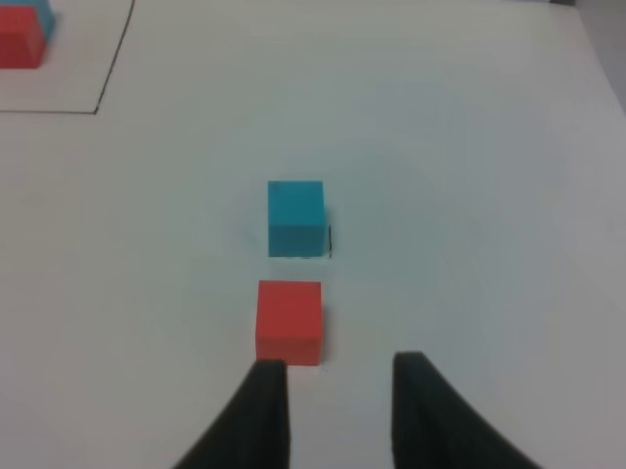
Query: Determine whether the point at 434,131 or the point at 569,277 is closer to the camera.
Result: point at 569,277
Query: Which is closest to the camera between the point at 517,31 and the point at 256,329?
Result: point at 256,329
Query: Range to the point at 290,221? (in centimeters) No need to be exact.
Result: 41
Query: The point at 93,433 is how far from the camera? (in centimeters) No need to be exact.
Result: 35
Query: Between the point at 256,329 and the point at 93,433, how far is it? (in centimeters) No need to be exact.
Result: 11
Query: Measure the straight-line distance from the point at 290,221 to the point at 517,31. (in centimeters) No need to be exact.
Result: 39
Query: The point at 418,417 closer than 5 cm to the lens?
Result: No
